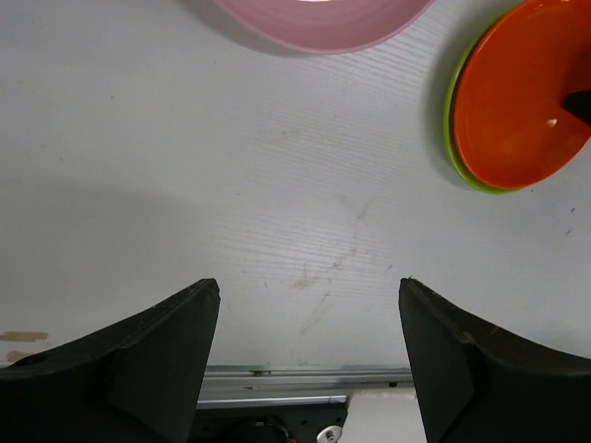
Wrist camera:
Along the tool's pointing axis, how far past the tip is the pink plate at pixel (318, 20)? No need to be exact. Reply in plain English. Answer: Around 0.19 meters to go.
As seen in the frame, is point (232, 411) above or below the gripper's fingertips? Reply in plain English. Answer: Point (232, 411) appears below the gripper's fingertips in the frame.
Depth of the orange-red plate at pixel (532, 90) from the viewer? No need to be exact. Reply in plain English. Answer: Close to 0.33 meters.
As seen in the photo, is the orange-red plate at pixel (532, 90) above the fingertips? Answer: Yes.
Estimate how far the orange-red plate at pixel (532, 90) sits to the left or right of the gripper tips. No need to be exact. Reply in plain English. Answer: Roughly 0.19 meters to the right for the orange-red plate at pixel (532, 90).
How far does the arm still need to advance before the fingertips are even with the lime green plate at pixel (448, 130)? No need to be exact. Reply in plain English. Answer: 0.18 meters.
